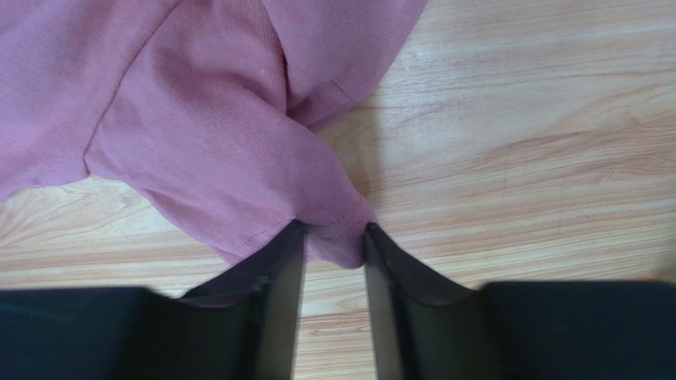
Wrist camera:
Distance of the point near (x=337, y=229) from the lens, in centimetres? Just the number. 14.1
what depth is the rose shirt near (x=214, y=134) at
Report lengths in centimetres. Just the number. 12.4
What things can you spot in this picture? Fabric, a wood-grain surface and dark gripper jaws.
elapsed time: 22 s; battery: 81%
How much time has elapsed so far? 22 seconds
I'm trying to figure out if pixel (x=212, y=62) or pixel (x=131, y=266) is closer to the camera. Which? pixel (x=212, y=62)
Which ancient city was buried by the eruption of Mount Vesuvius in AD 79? The Roman city of Pompeii was buried by that eruption.
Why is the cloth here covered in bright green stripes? The cloth isn't green-striped; it is a plain dusty pink.
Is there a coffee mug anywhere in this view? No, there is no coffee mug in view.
